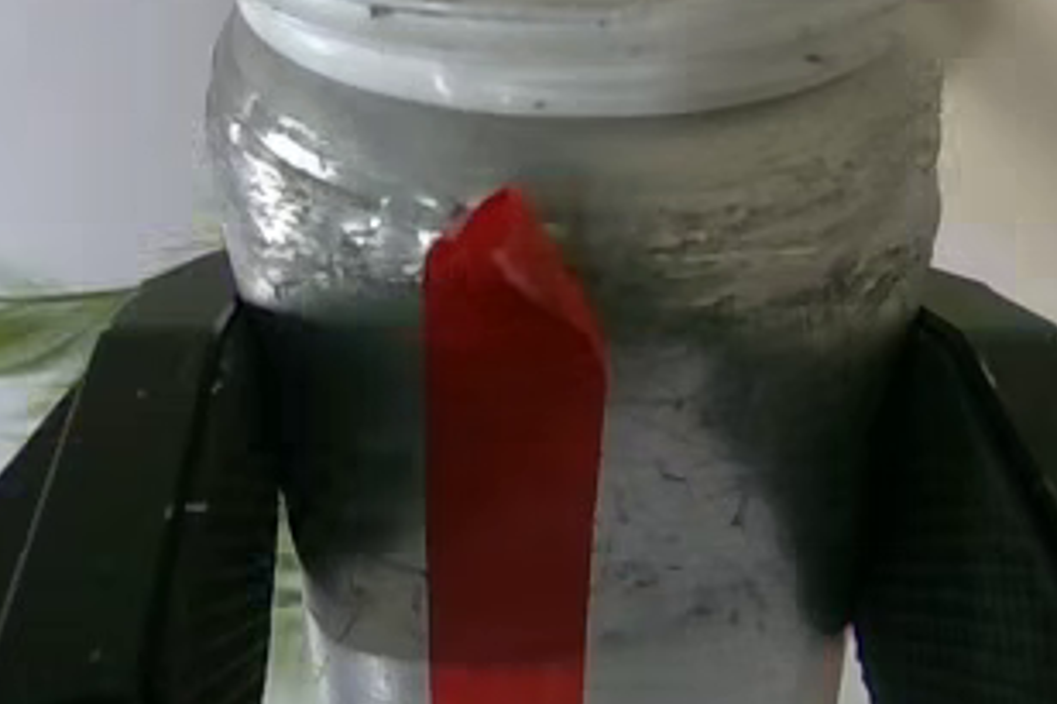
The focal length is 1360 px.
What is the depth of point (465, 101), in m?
0.07
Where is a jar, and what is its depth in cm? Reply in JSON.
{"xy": [574, 173], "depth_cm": 6.8}
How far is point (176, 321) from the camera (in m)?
0.08
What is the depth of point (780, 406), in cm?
7.4
